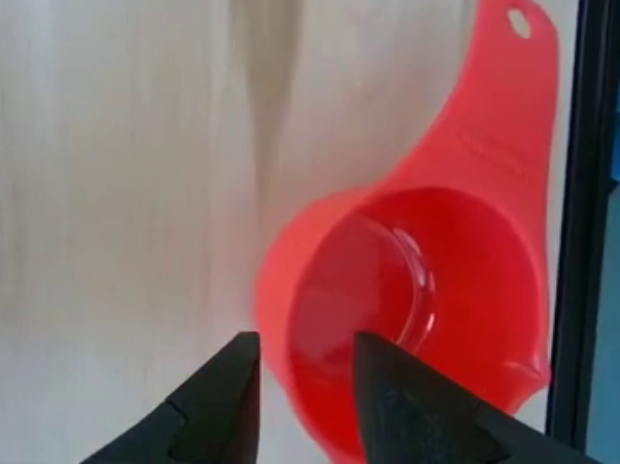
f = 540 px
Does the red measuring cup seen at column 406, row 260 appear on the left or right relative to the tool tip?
Should be right.

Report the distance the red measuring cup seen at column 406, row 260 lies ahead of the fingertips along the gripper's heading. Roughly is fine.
I'd say 7 cm.

